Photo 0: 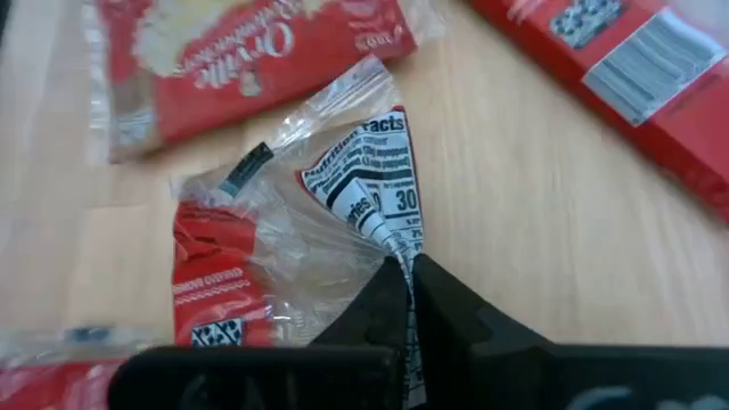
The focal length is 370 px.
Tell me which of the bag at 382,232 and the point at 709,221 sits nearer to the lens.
the bag at 382,232

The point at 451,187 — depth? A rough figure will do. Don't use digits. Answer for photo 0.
six inches

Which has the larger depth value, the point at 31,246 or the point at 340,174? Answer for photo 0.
the point at 31,246

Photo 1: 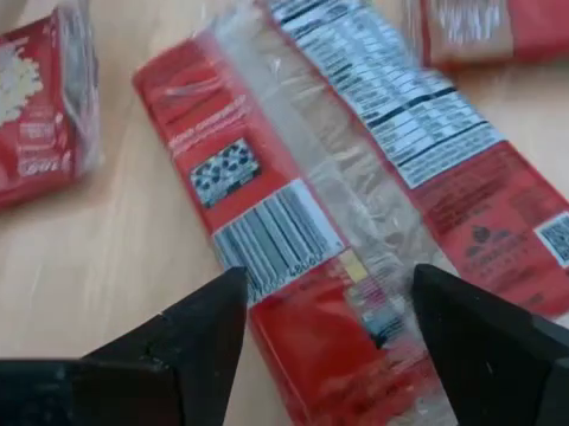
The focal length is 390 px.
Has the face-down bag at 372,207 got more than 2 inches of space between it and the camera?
yep

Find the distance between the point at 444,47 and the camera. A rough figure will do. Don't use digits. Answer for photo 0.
seven inches

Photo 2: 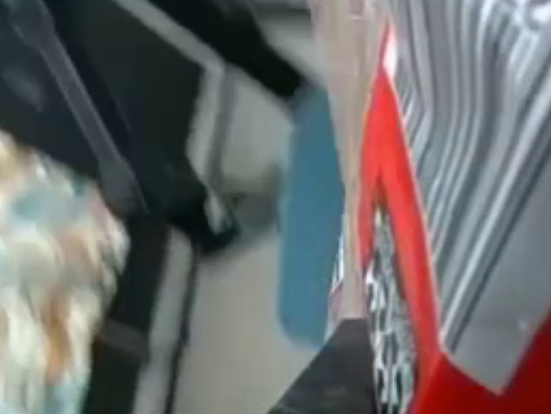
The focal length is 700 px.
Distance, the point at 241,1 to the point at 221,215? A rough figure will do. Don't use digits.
twelve inches

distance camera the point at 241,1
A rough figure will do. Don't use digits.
twenty-three inches

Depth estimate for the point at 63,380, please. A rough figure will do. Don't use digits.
ninety-one inches

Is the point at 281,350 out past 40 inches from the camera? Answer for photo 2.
yep

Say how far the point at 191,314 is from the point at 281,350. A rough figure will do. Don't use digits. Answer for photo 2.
twenty-six inches

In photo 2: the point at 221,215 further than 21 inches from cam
yep

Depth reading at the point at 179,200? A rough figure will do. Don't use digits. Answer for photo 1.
six inches

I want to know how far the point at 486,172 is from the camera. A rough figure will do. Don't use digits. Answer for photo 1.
four inches

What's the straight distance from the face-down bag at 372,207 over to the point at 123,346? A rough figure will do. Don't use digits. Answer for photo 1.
three inches

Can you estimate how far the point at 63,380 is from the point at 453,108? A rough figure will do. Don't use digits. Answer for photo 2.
ninety-six inches

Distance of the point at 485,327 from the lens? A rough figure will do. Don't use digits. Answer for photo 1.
three inches

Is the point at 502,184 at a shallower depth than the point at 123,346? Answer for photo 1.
nope

